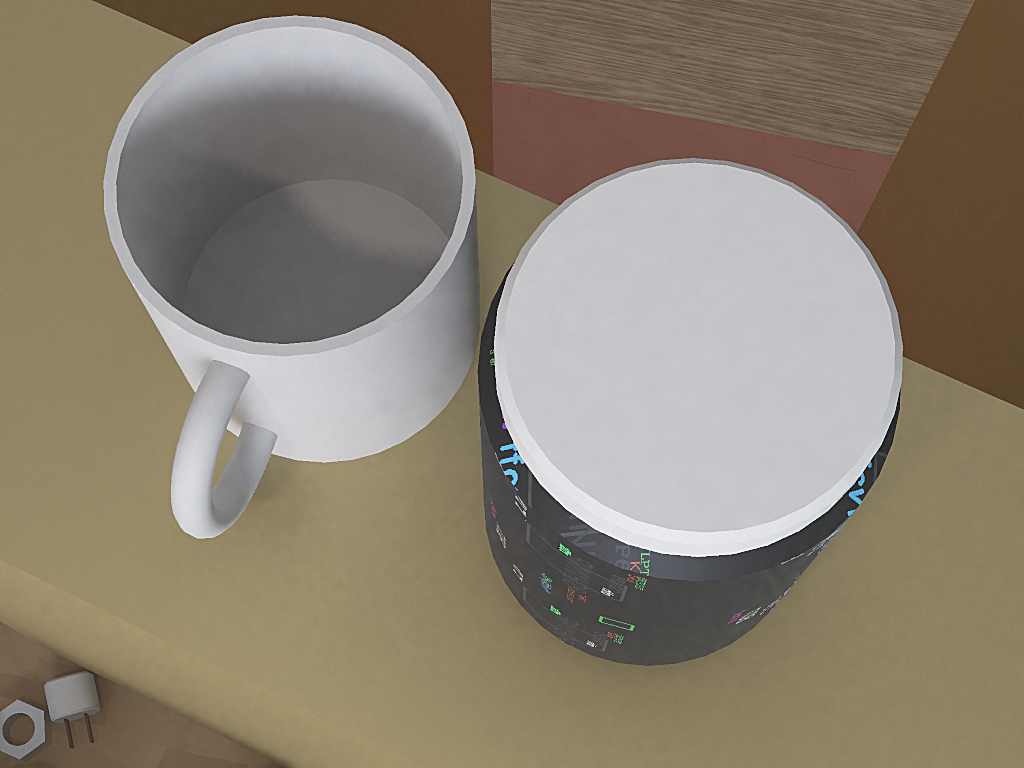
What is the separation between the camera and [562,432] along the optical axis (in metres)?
0.34

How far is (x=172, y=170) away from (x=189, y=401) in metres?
0.07

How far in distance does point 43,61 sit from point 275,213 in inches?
3.54

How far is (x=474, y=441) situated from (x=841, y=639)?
11.5cm

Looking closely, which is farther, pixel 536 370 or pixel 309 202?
pixel 309 202

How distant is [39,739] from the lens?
1056mm

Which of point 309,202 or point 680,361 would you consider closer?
point 680,361

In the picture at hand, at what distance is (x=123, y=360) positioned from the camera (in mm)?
490

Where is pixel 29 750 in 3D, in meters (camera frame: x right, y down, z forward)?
(-0.299, 0.227, 1.054)

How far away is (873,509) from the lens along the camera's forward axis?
18.79 inches

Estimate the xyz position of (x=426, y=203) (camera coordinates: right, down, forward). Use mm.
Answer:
(-25, -52, 491)

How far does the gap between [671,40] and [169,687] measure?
157.6 cm

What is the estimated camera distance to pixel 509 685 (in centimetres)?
46.2

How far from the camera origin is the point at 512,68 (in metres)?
2.16

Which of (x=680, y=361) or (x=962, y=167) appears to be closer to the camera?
(x=680, y=361)

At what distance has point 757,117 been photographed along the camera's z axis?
7.023 ft

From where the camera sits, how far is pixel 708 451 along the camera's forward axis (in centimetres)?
33.4
